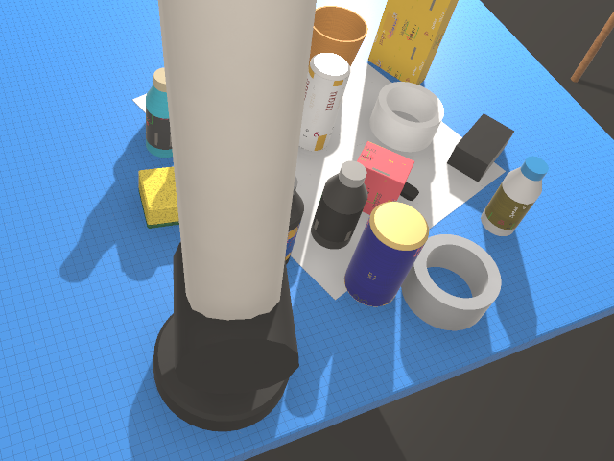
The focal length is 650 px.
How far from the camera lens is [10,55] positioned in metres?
0.914

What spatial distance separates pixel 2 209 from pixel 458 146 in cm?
60.3

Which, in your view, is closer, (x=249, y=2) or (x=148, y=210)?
(x=249, y=2)

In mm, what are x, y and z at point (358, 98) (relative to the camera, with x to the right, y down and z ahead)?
(79, -203, 1004)

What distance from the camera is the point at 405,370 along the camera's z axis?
72.9 centimetres

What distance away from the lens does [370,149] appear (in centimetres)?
82.7

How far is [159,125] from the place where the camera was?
80.7 centimetres

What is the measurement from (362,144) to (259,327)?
47.6 centimetres

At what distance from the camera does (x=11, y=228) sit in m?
0.740

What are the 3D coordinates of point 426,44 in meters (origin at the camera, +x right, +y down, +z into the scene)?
(0.180, -0.280, 0.985)

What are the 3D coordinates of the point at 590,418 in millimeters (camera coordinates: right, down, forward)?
(663, 439, 1540)

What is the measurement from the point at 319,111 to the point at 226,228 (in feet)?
1.488

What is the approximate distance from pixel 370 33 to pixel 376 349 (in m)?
0.608

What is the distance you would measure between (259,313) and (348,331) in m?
0.233

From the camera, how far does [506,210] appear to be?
0.849 m

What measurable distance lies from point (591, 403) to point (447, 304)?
1031mm

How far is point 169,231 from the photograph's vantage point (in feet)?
2.563

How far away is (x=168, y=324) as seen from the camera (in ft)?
2.188

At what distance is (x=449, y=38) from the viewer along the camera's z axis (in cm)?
115.5

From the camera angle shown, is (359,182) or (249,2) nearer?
(249,2)
